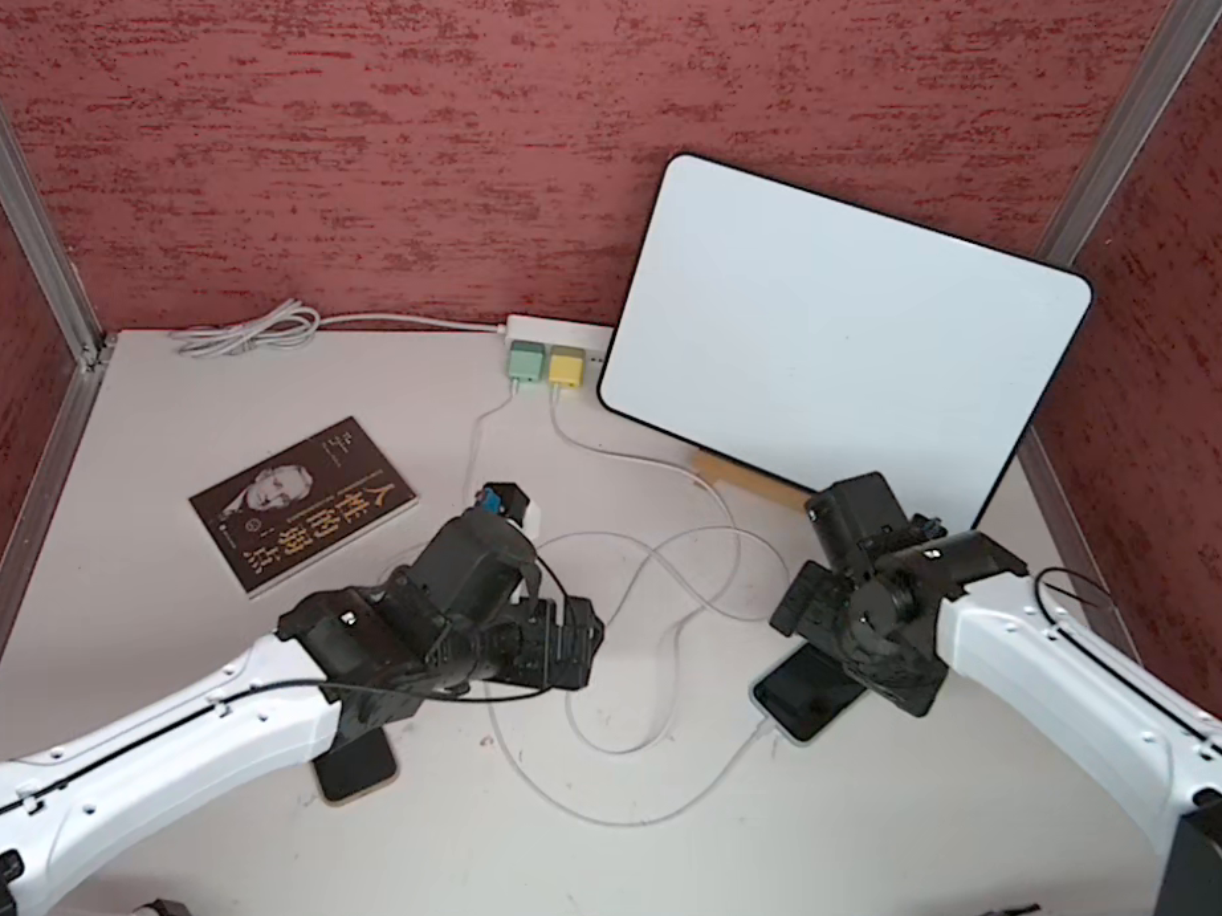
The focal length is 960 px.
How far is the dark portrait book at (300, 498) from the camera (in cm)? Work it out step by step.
Actual size ~ 20.3 cm
Edge pixels: (219, 544), (381, 453)
Size in the image = sqrt((381 - 219)**2 + (544 - 453)**2) = 186 px
Distance from the camera = focal length * actual size / size in the image = 960 * 20.3 / 186 = 104.8 cm
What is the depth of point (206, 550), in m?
1.031
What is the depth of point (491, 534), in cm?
60.6
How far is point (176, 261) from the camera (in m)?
1.180
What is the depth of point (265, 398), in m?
1.190
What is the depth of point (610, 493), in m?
1.108
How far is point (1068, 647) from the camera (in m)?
0.536
